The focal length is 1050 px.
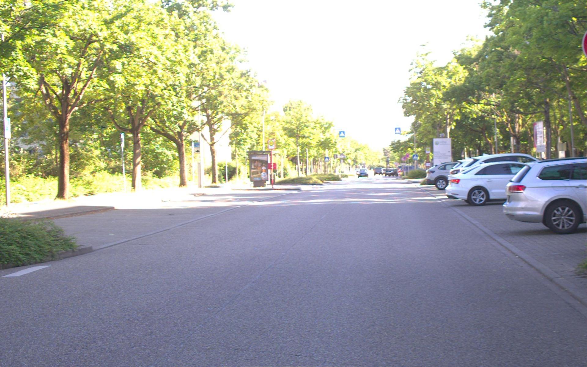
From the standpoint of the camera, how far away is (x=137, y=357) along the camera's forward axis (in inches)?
333

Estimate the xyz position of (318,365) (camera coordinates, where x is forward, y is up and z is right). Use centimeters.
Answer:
(801, -141, 20)

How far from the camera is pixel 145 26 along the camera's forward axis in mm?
38140

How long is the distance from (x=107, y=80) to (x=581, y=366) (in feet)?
129

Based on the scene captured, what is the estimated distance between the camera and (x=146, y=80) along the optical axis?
4231 centimetres

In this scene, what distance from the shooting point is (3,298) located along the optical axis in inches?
496

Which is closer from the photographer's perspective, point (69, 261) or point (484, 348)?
point (484, 348)

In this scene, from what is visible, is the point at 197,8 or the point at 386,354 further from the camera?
the point at 197,8

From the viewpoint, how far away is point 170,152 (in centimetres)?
7316

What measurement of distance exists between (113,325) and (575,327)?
4.40m

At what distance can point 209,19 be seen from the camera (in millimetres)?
52833

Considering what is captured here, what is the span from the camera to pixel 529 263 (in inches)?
623

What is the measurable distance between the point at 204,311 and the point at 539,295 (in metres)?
3.86

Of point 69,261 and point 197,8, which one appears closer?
point 69,261

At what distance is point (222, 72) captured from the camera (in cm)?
4938

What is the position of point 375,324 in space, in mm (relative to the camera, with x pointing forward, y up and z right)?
(10098, -1381, 810)

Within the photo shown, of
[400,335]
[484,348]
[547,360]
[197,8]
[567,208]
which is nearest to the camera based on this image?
[547,360]

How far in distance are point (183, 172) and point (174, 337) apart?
68.7m

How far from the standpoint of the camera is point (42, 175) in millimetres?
47931

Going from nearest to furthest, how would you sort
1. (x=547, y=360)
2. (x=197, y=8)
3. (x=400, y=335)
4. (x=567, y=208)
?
(x=547, y=360) → (x=400, y=335) → (x=567, y=208) → (x=197, y=8)

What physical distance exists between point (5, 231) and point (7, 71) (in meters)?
13.9

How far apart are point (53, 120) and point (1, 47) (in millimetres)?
16110

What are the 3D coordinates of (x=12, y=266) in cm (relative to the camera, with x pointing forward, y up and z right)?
(1651, -136, -440)
